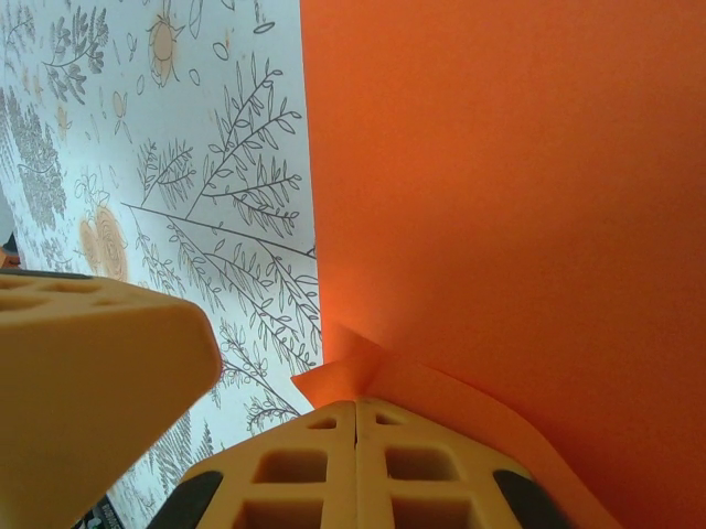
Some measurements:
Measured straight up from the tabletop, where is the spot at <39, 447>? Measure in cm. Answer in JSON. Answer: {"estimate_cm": 5.5}
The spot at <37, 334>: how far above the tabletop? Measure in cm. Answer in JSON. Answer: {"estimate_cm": 5.2}
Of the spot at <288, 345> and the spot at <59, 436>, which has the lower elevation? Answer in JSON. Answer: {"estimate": "spot at <288, 345>"}
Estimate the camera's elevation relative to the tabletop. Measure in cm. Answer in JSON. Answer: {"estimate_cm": 5.8}
